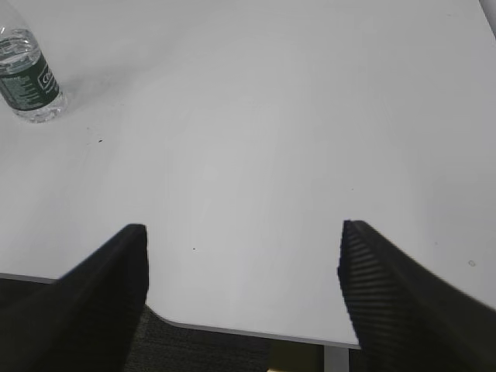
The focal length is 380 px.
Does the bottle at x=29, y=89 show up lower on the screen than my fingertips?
No
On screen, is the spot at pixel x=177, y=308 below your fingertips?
Yes
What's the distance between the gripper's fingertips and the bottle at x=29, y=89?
Roughly 38.8 centimeters
